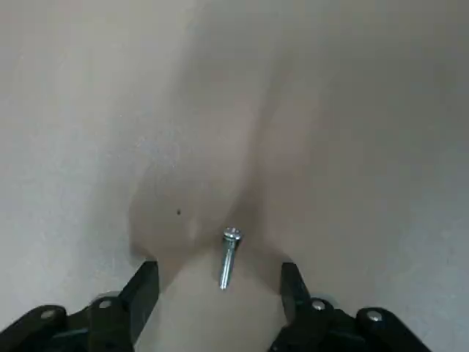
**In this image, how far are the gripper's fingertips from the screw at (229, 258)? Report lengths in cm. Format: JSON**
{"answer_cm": 1.3}

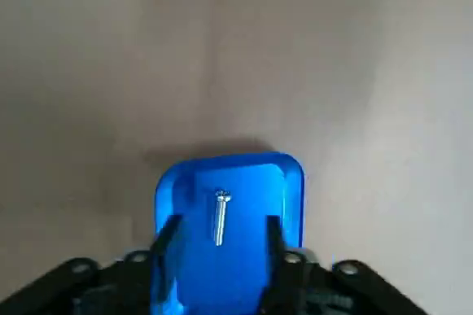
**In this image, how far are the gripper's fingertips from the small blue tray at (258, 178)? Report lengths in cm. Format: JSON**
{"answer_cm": 4.2}

